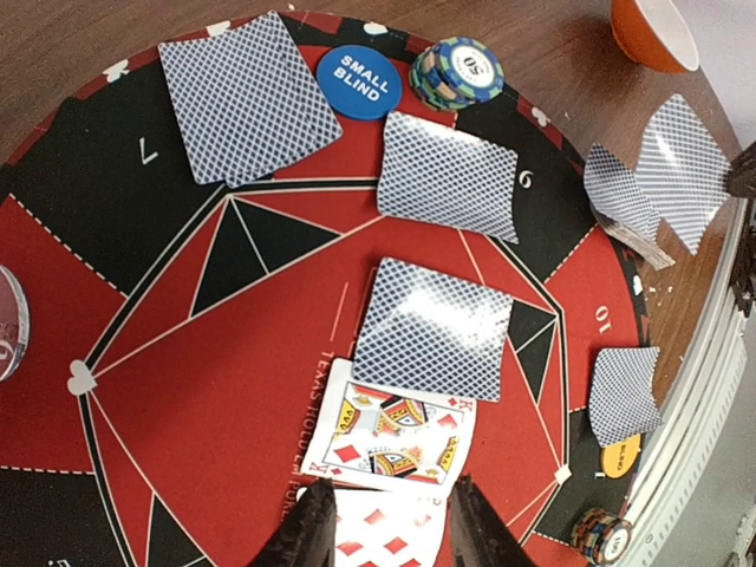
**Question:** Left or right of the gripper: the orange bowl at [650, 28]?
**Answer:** Hmm, right.

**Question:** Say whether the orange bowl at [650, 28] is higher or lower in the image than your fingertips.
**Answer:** In the image, the orange bowl at [650, 28] appears higher than the fingertips.

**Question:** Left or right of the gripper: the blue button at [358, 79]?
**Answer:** Hmm, left.

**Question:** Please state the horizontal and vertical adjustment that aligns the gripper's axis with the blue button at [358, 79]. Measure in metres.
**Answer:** To center the blue button at [358, 79] on the tool axis, the gripper moves 0.020 m left and 0.111 m up.

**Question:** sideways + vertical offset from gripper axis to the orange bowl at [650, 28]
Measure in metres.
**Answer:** To line the gripper up with the orange bowl at [650, 28] in its own frame, it should move 0.222 m right and 0.196 m up.

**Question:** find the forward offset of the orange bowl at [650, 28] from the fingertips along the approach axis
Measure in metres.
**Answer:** About 0.257 m.

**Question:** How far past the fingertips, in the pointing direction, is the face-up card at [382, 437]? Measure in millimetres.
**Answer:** Roughly 75 mm ahead of the tips.

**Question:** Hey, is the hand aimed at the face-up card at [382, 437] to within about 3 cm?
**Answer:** no

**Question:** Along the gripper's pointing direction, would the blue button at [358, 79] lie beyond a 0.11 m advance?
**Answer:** yes

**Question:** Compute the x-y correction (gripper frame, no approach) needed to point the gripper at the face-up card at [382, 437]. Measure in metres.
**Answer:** The gripper should go 0.006 m left and 0.053 m down.

